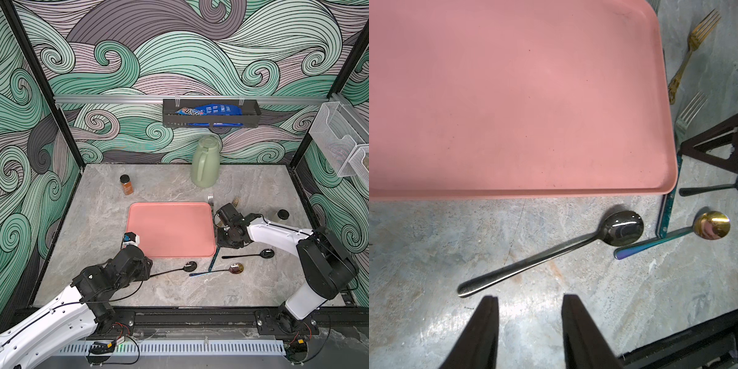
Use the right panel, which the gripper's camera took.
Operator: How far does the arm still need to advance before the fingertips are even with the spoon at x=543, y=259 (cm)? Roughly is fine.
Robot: about 9cm
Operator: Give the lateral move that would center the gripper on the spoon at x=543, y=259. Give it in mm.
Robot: right: 11mm
